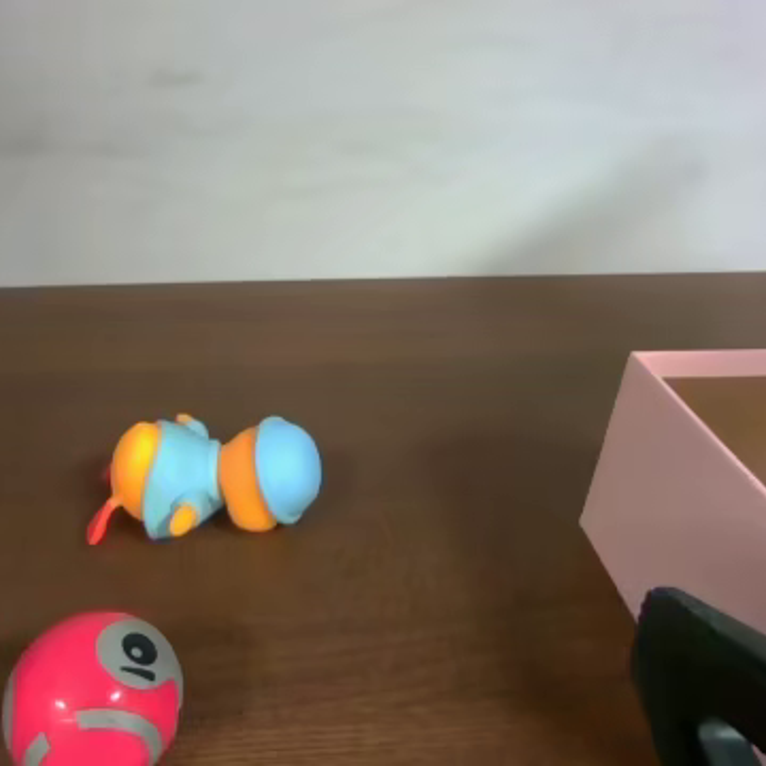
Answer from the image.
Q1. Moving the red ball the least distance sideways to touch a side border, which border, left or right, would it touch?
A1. left

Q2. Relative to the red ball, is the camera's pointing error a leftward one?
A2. no

